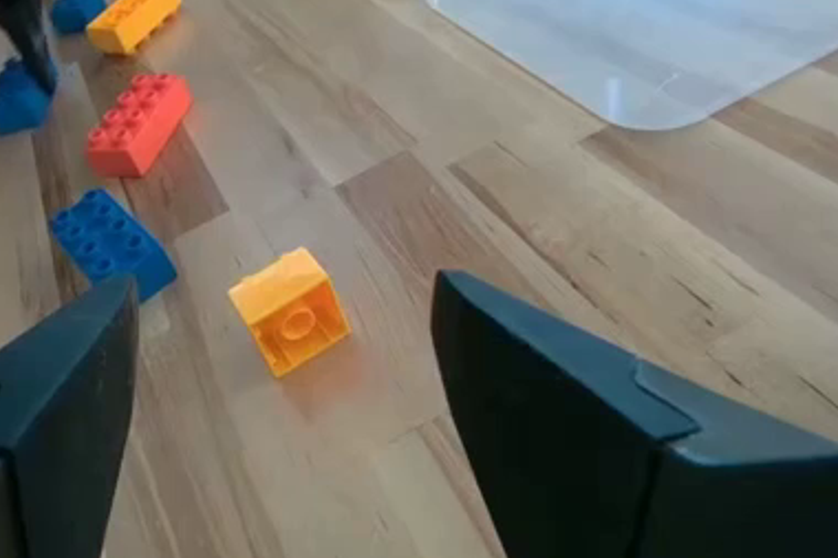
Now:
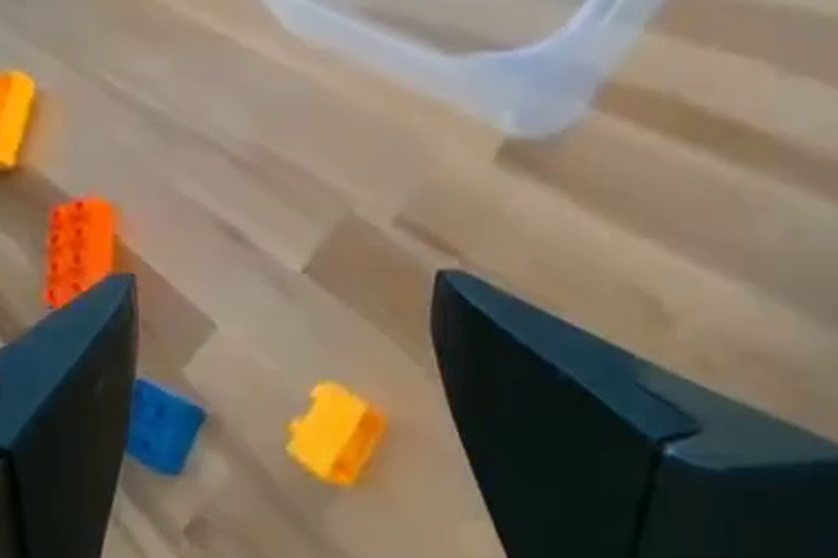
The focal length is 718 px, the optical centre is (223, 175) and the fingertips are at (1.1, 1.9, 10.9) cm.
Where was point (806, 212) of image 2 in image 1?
out of view
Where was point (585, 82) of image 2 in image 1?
[716, 94]
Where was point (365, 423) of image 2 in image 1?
[317, 302]
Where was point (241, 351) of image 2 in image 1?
[240, 235]
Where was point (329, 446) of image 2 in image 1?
[265, 304]
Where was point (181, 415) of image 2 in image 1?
[155, 260]
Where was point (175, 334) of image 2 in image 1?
[187, 207]
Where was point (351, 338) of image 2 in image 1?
[351, 251]
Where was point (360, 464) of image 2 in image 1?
[300, 358]
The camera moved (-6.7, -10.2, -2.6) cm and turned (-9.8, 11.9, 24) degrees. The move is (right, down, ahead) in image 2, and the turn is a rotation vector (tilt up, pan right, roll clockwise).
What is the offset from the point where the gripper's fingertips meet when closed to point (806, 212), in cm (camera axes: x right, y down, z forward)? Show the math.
In image 1: out of view, so can't triangulate
Depth ≈ 26.2 cm
Right of the camera ≈ 21.6 cm
Down from the camera ≈ 1.4 cm
From the fingertips = (right, down, depth) − fingertips = (21.6, 1.4, 26.2) − (1.1, 1.9, 10.9) = (20.5, -0.5, 15.3) cm
Would the fingertips close on that exact spot? no
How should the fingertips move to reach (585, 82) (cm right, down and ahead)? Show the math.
In image 1: (716, 94)
Lens distortion: small
With the camera's turn undone = (716, 94) rotated by (9.8, -11.9, -24) degrees = (452, -173)
Parallax in y = -173 − 82 = -255 px
Pixels from centre = -173 − 175 = -348 px
Depth = (focal length × move down − pixels from centre × move ahead) / parallax = (718 × (-10.2) − (-348) × (-2.6)) / (-255) = (-7323.6 − 904.8) / (-255) = -8228.4 / (-255) = 32.3 cm
Right of the camera ≈ 16.5 cm
Down from the camera ≈ -4.2 cm
From the fingertips = (right, down, depth) − fingertips = (16.5, -4.2, 32.3) − (1.1, 1.9, 10.9) = (15.4, -6.1, 21.4) cm
Would the fingertips close on that exact spot? no
